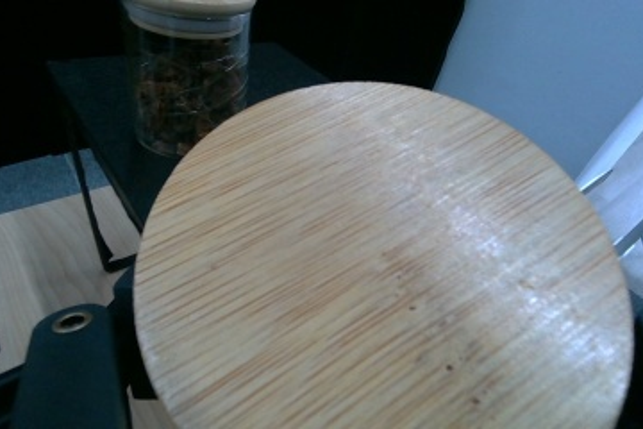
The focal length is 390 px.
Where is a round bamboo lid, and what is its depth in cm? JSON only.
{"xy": [381, 260], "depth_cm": 6.8}
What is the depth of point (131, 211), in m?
0.192
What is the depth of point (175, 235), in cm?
7.0
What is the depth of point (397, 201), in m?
0.075
